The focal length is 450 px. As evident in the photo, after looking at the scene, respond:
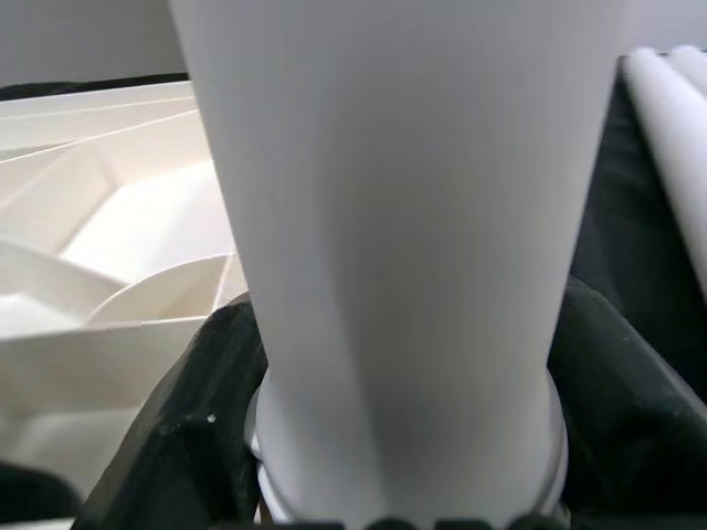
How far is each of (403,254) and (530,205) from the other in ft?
0.054

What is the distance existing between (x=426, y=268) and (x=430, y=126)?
18 mm

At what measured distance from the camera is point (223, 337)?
6.8 centimetres

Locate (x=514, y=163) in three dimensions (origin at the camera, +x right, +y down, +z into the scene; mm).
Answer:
(19, -11, 51)

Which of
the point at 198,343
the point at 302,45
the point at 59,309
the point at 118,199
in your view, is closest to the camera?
the point at 302,45

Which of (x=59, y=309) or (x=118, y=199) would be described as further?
(x=118, y=199)

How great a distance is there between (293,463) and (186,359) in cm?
2.2

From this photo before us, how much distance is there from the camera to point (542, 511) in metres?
0.059

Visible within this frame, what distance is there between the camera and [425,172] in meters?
0.052

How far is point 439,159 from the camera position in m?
0.051

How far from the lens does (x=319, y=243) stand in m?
0.057

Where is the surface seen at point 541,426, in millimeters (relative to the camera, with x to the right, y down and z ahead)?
(25, 22, 60)

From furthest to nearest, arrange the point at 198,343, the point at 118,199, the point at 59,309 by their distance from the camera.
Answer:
the point at 118,199 > the point at 59,309 > the point at 198,343

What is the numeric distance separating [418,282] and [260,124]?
2.7 cm

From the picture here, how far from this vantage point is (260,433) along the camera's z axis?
62mm

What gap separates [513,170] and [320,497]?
4.9 centimetres

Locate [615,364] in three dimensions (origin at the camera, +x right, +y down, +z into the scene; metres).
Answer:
(0.035, 0.014, 0.059)

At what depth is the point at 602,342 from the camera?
61 millimetres

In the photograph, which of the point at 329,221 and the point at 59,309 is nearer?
the point at 329,221

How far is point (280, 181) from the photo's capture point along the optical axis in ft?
0.181

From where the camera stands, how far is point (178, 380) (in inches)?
2.48

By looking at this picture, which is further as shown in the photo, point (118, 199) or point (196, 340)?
point (118, 199)

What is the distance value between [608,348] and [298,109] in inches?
2.00
